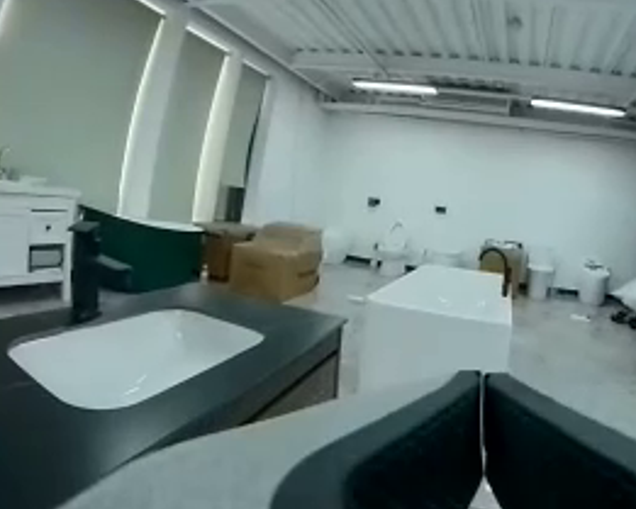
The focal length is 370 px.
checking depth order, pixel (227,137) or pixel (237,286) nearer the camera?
pixel (237,286)
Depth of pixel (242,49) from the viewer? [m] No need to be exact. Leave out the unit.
4.6
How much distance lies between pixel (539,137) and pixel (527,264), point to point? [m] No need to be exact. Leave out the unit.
1.8
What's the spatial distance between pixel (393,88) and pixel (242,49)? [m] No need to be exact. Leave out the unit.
2.0
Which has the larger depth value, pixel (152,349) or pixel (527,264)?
pixel (527,264)
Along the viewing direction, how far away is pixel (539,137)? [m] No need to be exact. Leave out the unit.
4.1
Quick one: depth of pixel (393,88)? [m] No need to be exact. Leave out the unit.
4.6
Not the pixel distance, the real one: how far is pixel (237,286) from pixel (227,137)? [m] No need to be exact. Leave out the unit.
2.1
